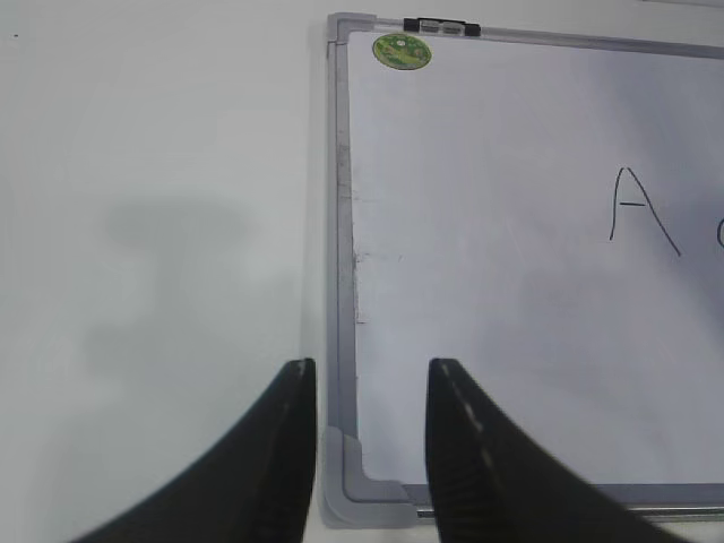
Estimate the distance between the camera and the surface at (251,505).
around 6.8 cm
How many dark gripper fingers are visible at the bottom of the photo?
Two
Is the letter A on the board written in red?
No, it's written in black.
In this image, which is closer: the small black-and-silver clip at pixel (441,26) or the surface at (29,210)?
the surface at (29,210)
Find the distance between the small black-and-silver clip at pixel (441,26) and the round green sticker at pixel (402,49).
around 5.4 cm
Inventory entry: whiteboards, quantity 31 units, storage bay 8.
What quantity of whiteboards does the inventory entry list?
The entry lists 31 units.
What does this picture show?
A whiteboard with a grey frame lies on a pale surface, with some black writing and a green oval sticker on it, and two dark gripper fingers reach in from the bottom.
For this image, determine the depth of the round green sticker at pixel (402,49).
around 47.9 cm
